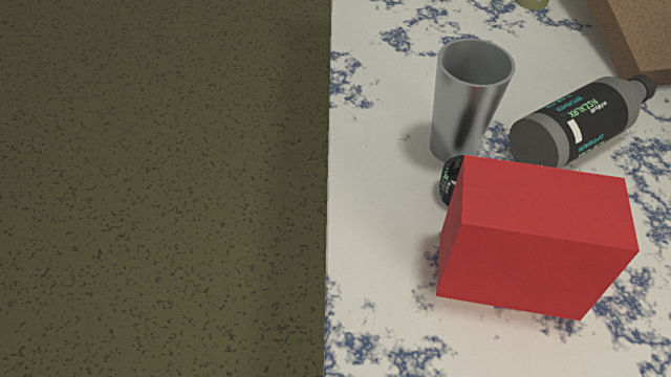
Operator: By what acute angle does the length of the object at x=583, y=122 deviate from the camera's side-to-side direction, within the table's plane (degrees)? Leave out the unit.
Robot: 33
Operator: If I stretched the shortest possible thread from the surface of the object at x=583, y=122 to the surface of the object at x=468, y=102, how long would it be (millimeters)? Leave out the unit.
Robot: 25
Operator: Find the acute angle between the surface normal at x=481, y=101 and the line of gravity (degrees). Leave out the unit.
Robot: 84
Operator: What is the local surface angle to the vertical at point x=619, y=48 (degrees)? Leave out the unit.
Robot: 0
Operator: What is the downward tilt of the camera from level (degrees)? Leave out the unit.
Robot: 51
